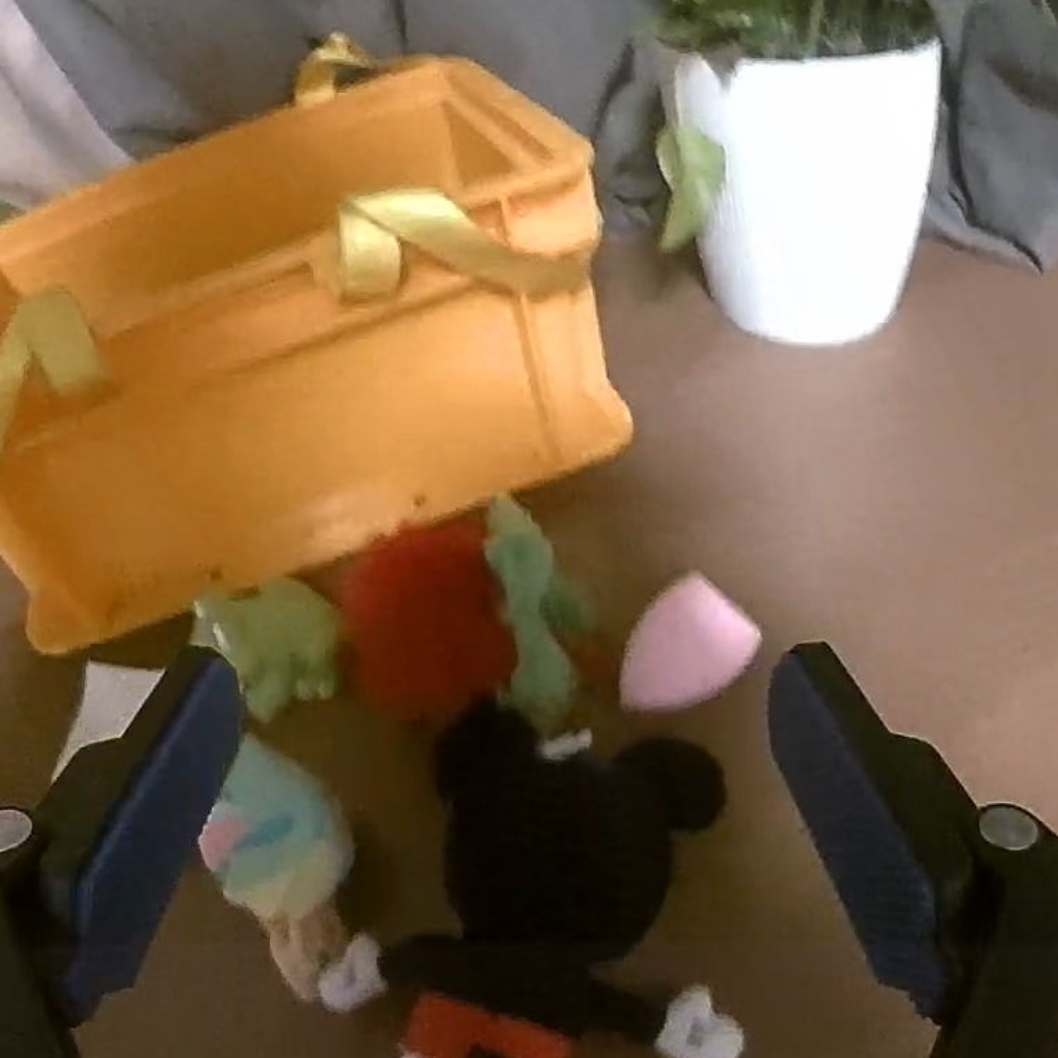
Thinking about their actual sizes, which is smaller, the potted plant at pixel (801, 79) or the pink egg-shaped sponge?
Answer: pink egg-shaped sponge
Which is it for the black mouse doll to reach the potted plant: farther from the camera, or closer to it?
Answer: farther
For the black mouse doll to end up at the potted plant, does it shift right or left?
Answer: right
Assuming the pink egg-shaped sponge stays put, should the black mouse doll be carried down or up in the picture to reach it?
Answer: up
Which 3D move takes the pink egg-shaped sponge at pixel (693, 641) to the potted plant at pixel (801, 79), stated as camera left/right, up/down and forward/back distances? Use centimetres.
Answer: right 6 / up 21 / forward 4
